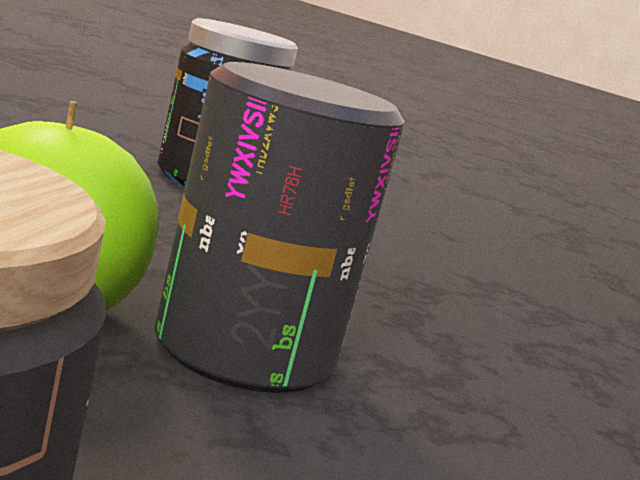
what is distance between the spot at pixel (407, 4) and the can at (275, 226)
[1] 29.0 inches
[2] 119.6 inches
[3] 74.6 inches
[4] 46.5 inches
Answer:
2
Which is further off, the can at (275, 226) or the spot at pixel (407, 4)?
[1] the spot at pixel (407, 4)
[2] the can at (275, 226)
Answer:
1
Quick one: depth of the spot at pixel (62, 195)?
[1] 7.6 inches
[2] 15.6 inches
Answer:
1
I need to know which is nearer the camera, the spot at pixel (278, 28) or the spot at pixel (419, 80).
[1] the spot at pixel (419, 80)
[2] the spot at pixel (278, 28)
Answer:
1
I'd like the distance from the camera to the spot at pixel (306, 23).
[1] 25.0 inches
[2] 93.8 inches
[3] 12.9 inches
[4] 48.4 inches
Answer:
2
